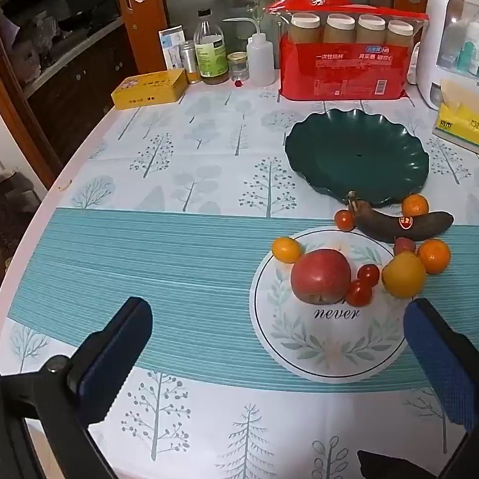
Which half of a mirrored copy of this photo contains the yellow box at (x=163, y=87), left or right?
right
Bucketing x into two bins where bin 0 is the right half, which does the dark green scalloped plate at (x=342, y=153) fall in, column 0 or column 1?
column 0
